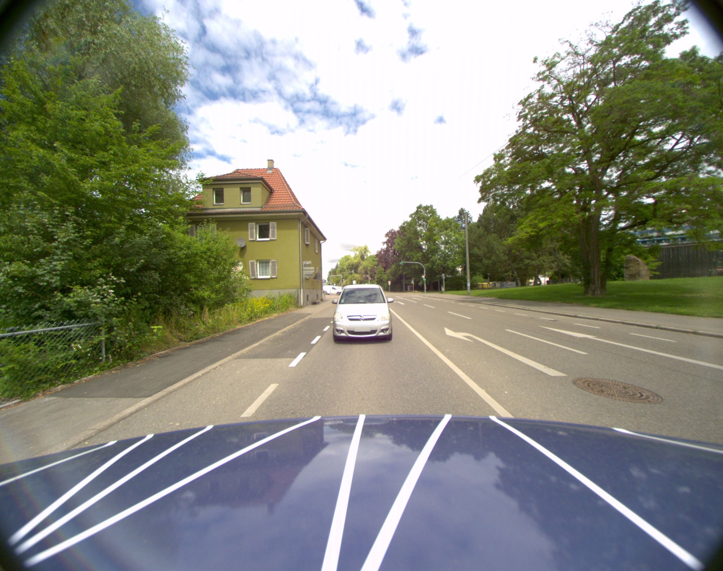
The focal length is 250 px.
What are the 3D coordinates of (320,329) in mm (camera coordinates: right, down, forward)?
(-1659, 1611, 9826)

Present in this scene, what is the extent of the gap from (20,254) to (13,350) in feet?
5.20

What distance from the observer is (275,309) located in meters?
14.1

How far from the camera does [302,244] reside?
19182mm

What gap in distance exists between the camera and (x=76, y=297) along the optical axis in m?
4.34

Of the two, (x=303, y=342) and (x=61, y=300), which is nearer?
(x=61, y=300)

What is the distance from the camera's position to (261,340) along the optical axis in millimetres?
8168

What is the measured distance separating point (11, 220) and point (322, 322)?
8.98 metres

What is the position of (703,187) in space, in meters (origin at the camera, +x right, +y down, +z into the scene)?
(13.21, -3.91, 9.84)

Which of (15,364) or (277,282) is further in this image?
(277,282)

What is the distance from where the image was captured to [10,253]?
410cm

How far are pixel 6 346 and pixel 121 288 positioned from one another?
1.70 metres

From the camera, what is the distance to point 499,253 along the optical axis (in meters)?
41.7

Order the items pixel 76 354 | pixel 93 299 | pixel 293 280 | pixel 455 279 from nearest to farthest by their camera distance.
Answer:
pixel 76 354
pixel 93 299
pixel 293 280
pixel 455 279

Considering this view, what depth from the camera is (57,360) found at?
4254 mm

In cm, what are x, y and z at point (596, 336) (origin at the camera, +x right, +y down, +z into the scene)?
(709, 146, 770)

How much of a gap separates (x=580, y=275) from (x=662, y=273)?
26.6 metres

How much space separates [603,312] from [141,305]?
18529mm

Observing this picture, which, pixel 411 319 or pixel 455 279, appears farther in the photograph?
pixel 455 279

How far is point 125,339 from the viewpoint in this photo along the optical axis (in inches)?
208

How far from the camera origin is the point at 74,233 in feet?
16.8

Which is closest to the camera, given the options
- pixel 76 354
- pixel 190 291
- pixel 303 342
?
pixel 76 354

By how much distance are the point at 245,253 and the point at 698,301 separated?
26686mm
